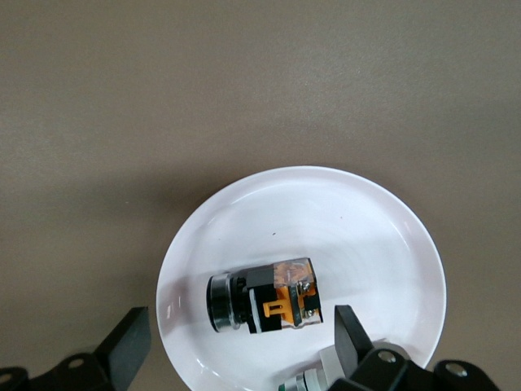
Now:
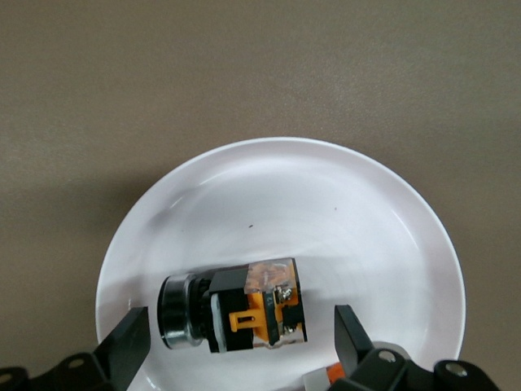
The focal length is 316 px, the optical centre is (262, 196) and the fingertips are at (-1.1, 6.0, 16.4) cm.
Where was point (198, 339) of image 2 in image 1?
[238, 324]
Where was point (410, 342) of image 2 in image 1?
[404, 322]
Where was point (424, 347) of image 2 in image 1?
[416, 325]
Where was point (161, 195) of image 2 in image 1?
[203, 213]
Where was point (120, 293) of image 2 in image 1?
[172, 292]
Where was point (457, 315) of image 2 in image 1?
[440, 299]
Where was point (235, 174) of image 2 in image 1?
[260, 194]
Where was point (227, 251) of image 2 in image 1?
[256, 253]
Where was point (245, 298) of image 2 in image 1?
[275, 291]
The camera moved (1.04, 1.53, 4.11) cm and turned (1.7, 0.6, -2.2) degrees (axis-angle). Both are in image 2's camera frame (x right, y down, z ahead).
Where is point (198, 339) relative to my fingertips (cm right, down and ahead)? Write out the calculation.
In image 1: (238, 324)
Lens distortion: small
Corrected for the turn = (238, 324) rotated by (-1.7, -0.6, 2.2) degrees = (229, 334)
Disparity in x = 229 - 198 = 31 px
Pixels from centre = 229 - 262 = -33 px
Depth = (focal length * move right - pixels from centre * move ahead) / disparity = (316 * 1.04 - (-33) * 4.11) / 31 = (328.64 - (-135.63)) / 31 = 464.27 / 31 = 15.0 cm
Right of the camera = (x - centre x) * depth / focal length = (198 - 262) * 15.0 / 316 = -3.0 cm
Down from the camera = (y - centre y) * depth / focal length = (339 - 196) * 15.0 / 316 = 6.8 cm
Offset = (right, down, depth) - fingertips = (-3.0, 6.8, 15.0) - (-1.1, 6.0, 16.4) = (-1.9, 0.8, -1.4) cm
Would the fingertips close on that exact spot? maybe
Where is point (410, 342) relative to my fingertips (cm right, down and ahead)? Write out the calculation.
In image 1: (404, 322)
Lens distortion: small, but the point shifts too little to triangulate reliably
Depth by eye ≈ 17.2 cm
Right of the camera ≈ 8.2 cm
Down from the camera ≈ 8.0 cm
Offset = (right, down, depth) - fingertips = (8.2, 8.0, 17.2) - (-1.1, 6.0, 16.4) = (9.3, 2.0, 0.8) cm
Would the fingertips close on that exact spot? no
